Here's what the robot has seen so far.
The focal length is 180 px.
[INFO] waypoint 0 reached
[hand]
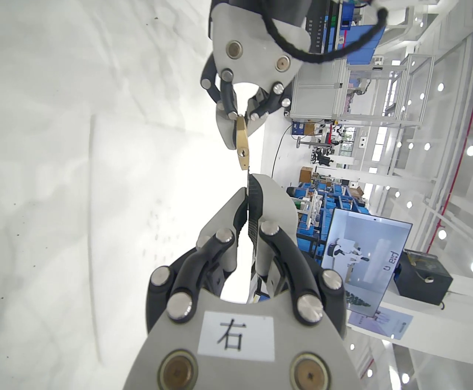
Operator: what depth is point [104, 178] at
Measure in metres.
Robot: approximately 0.17 meters
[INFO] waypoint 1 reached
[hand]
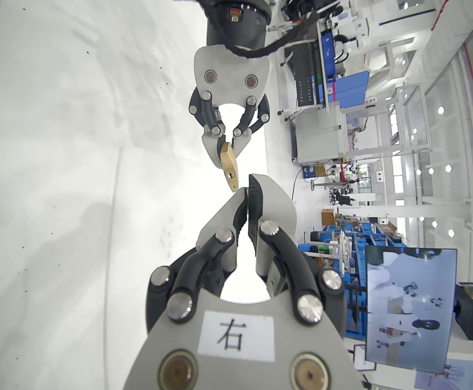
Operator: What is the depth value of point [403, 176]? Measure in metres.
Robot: approximately 4.86 meters
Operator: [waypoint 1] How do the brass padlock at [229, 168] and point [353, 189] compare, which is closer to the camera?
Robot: the brass padlock at [229, 168]
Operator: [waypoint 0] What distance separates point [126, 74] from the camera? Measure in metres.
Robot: approximately 0.16 meters
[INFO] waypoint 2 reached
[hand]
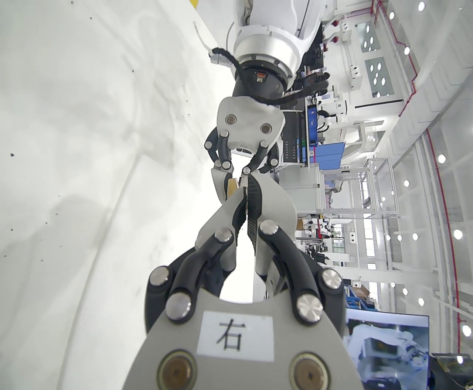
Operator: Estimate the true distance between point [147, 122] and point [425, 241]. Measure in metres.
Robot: approximately 6.24 meters
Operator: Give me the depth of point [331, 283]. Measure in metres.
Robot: approximately 0.07 meters
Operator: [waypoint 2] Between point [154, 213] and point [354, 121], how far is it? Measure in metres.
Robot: approximately 6.56 meters
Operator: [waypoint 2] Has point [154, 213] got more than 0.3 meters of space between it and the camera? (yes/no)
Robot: no
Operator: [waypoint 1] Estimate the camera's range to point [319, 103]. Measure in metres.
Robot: approximately 2.42 meters
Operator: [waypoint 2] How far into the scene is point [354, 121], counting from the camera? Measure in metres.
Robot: approximately 5.30 meters
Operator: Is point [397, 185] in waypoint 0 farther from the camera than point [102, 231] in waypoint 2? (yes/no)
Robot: yes
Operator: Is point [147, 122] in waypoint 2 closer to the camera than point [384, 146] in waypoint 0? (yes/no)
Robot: yes
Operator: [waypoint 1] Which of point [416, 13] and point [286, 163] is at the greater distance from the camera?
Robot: point [416, 13]
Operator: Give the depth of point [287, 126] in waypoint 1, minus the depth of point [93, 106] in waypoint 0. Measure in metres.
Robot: 2.90 meters
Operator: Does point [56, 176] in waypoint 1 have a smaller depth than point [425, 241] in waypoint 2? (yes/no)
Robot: yes
